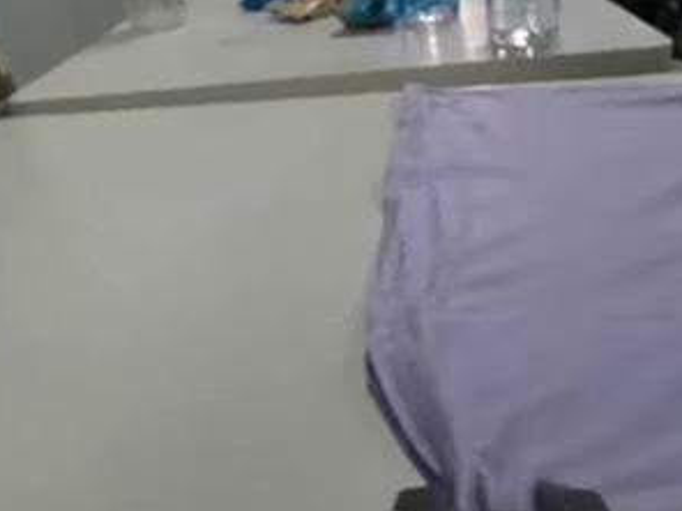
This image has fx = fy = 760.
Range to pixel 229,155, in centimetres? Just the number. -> 52.5
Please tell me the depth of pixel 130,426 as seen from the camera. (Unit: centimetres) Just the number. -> 28.7
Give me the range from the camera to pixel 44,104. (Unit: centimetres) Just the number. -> 70.8
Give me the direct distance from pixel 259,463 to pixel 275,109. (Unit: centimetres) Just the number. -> 38.6
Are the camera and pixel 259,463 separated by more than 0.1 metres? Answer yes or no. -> yes
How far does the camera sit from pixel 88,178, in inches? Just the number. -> 20.3
